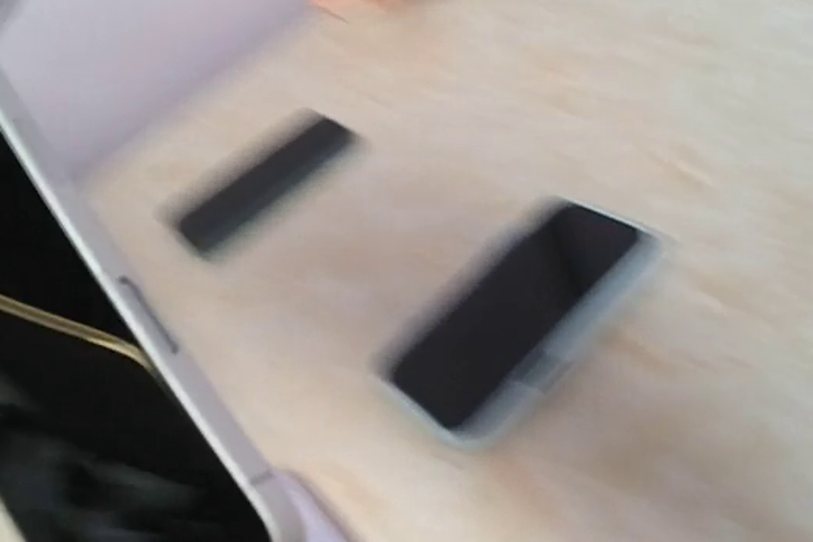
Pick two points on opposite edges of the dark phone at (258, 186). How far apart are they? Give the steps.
True size ≈ 14.4 cm
Endpoints: (187, 240), (341, 125)
Apparent size = √((341 - 187)² + (240 - 125)²) = 192 px
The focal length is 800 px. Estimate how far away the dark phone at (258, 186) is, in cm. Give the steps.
Distance = focal length · true size / apparent size = 800 · 14.4 / 192 = 60.0 cm
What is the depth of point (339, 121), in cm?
61.0
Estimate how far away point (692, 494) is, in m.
0.304
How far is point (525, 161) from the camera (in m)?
0.489
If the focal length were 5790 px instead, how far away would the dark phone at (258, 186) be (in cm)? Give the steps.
Distance = focal length · true size / apparent size = 5790 · 14.4 / 192 = 434.2 cm
